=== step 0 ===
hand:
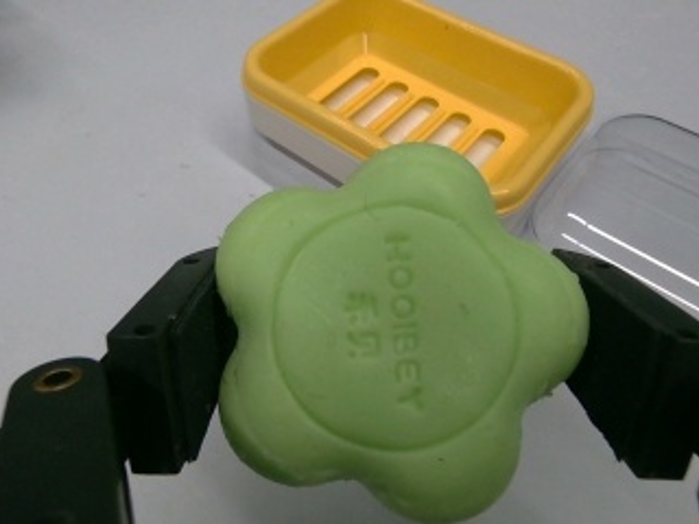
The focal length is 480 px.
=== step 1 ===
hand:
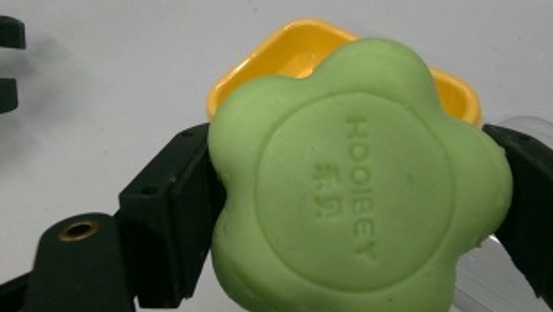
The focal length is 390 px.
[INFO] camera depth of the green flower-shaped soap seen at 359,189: 6.7 cm
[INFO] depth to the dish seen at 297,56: 24.7 cm
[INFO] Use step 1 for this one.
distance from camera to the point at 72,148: 26.9 cm
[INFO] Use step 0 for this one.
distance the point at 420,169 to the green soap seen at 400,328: 2.4 cm
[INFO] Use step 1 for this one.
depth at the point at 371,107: 6.7 cm
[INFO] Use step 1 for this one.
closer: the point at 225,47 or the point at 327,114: the point at 327,114
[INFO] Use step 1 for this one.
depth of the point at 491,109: 21.6 cm
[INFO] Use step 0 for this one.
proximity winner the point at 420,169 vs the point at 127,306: the point at 420,169
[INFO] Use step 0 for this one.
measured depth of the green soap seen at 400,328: 6.8 cm
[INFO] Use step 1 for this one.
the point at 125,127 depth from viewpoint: 27.0 cm
